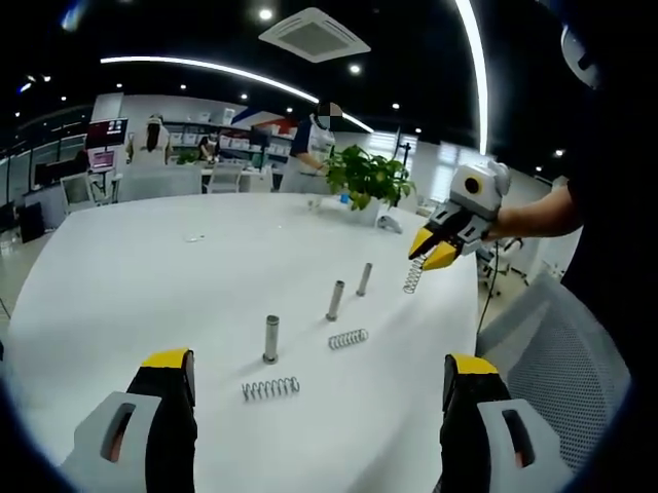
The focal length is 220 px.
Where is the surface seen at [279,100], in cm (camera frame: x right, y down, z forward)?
(-115.4, -377.8, 426.9)

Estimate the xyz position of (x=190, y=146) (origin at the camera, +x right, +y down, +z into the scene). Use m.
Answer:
(-2.745, -2.185, 3.381)

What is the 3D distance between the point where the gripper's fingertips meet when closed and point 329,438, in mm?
97

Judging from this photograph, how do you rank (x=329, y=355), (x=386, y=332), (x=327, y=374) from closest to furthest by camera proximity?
1. (x=327, y=374)
2. (x=329, y=355)
3. (x=386, y=332)

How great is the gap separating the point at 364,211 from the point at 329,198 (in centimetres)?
64.4

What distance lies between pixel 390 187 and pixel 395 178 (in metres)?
0.054

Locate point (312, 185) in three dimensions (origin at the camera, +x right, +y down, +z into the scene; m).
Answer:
(-0.105, -0.509, 1.554)

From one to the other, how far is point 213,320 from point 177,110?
16.023ft

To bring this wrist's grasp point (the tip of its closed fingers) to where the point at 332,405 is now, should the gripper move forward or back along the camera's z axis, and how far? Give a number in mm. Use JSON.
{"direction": "forward", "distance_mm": 52}

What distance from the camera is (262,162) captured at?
3.554m

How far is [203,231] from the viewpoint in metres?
0.499

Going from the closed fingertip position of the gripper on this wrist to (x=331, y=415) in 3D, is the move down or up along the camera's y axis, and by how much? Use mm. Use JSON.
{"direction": "down", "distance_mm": 87}

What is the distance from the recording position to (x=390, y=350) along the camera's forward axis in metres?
0.250

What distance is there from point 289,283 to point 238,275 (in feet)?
0.296

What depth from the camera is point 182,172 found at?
2.941 ft

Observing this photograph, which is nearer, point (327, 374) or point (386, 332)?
point (327, 374)

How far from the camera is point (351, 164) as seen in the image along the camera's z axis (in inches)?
32.71

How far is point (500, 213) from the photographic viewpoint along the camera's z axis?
252 millimetres

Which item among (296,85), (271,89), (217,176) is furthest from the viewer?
(271,89)

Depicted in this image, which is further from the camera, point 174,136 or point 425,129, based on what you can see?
point 425,129

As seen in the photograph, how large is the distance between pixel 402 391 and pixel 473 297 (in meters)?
0.373

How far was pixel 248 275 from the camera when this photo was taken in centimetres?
35.6

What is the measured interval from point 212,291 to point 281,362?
0.161 m

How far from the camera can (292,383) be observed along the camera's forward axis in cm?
18.3

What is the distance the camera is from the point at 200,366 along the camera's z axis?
17.1 cm

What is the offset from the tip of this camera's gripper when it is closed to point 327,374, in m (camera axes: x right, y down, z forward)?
(-0.002, 0.068, 0.088)

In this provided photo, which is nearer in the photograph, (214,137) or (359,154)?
(359,154)
